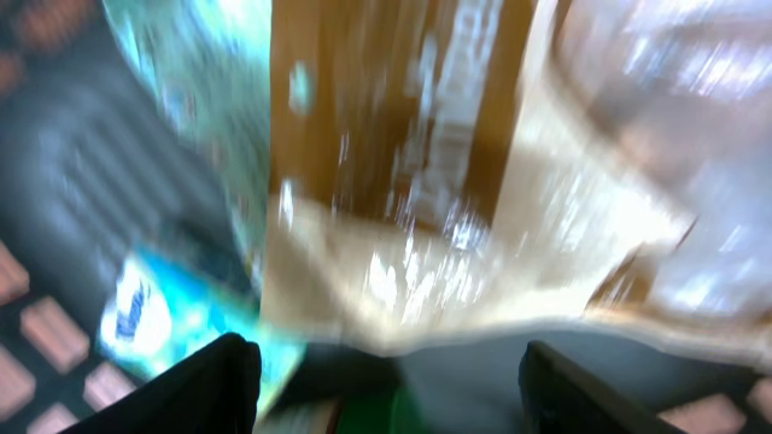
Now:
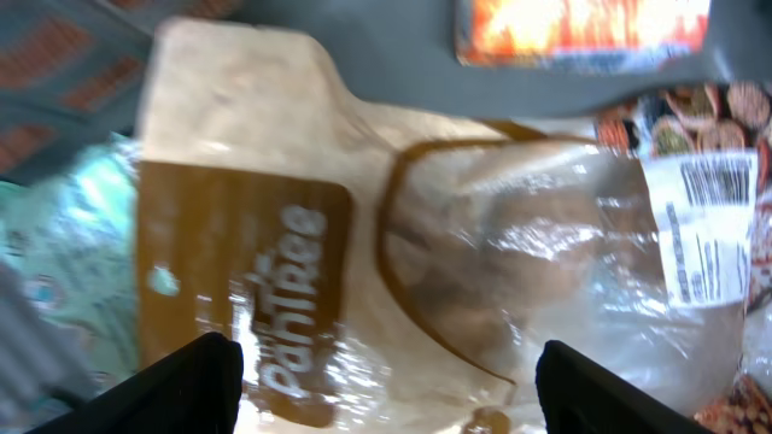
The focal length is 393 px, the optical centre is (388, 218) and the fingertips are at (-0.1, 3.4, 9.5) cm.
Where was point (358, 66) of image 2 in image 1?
out of view
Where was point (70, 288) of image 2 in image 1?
[200, 99]
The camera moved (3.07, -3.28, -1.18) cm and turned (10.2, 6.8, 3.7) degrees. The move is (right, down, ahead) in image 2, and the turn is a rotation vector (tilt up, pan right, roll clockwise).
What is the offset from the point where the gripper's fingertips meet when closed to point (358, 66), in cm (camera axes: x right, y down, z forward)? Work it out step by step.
Match in image 1: out of view, so can't triangulate
Depth by eye ~ 14.2 cm
Right of the camera = (x - centre x) * depth / focal length = (358 - 388) * 14.2 / 393 = -1.1 cm
Down from the camera = (y - centre y) * depth / focal length = (66 - 218) * 14.2 / 393 = -5.5 cm
Offset = (right, down, depth) - fingertips = (-1.1, -5.5, 14.2) - (-0.1, 3.4, 9.5) = (-1.0, -8.9, 4.7) cm
Between the fingers? no
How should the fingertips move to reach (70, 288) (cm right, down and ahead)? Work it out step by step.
Match in image 1: (200, 99)
Lens distortion: small
With the camera's turn undone = (200, 99) rotated by (-10.2, -6.8, -3.7) degrees = (142, 181)
Disparity in y = 181 - 288 = -107 px
Pixels from centre = 181 - 218 = -37 px
Depth = (focal length * move down - pixels from centre * move ahead) / disparity = (393 * (-3.28) - (-37) * (-1.18)) / (-107) = (-1289.04 - 43.66) / (-107) = -1332.7 / (-107) = 12.5 cm
Right of the camera ~ -10.3 cm
Down from the camera ~ 2.3 cm
Offset = (right, down, depth) - fingertips = (-10.3, 2.3, 12.5) - (-0.1, 3.4, 9.5) = (-10.2, -1.1, 3.0) cm
Between the fingers? no
